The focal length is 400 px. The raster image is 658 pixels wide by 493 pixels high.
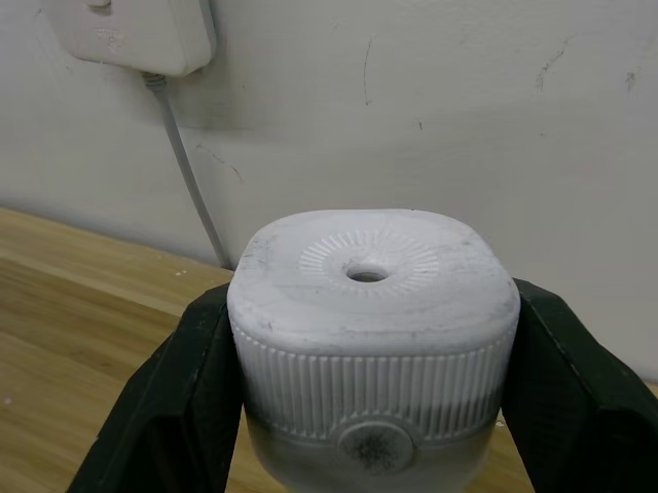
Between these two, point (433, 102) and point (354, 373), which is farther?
point (433, 102)

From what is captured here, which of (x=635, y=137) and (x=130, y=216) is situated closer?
(x=635, y=137)

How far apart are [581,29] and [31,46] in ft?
1.041

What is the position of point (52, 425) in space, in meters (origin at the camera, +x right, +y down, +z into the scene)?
(-0.175, 0.113, 0.252)

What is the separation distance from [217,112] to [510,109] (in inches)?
6.35

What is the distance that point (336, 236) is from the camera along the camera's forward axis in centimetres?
9.6

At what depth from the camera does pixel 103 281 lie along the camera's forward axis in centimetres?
33.9

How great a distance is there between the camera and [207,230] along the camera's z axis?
322 mm

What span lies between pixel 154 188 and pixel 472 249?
0.290 meters

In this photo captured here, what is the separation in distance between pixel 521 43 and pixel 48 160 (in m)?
0.376

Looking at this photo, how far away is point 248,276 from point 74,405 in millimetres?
257

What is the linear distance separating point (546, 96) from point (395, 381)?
158 millimetres

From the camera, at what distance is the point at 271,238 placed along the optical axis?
0.094 meters

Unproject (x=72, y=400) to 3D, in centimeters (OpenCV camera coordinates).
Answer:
(-17.1, 10.1, 26.3)

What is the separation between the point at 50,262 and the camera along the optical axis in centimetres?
36.1

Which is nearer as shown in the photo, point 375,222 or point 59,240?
point 375,222

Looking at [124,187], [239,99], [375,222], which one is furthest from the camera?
[124,187]

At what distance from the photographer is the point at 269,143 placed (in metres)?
0.241

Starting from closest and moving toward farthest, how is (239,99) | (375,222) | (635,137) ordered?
1. (375,222)
2. (635,137)
3. (239,99)

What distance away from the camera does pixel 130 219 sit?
0.366 m

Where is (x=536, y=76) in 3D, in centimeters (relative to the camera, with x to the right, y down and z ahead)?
(8.6, -7.1, 16.5)

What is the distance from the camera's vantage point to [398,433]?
0.069 metres

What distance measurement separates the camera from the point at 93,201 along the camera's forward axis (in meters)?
0.371
